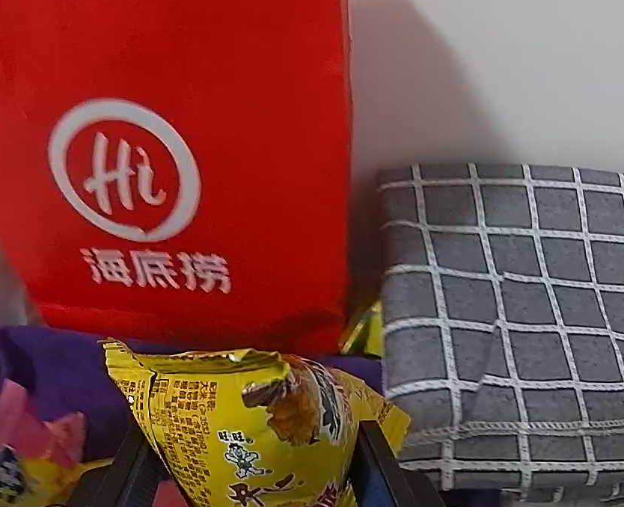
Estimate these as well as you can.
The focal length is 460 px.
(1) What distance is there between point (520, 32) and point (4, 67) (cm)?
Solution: ~31.9cm
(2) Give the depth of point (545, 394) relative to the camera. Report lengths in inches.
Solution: About 8.8in from the camera.
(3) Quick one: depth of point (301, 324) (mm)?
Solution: Estimated at 278mm.
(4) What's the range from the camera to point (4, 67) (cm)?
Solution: 17.8cm.
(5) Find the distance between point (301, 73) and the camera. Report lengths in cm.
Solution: It's about 18.5cm away.
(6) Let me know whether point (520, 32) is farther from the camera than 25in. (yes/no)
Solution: no
